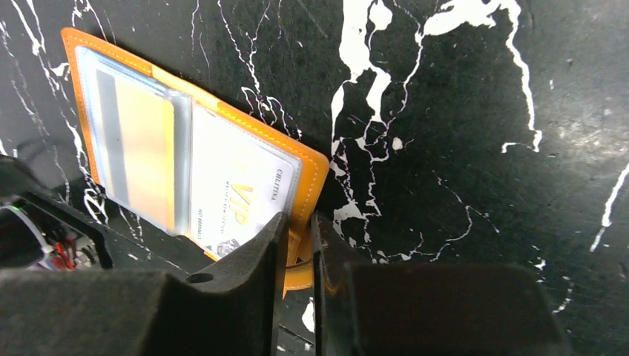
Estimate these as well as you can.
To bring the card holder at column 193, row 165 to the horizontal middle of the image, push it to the right.
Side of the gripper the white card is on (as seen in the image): left
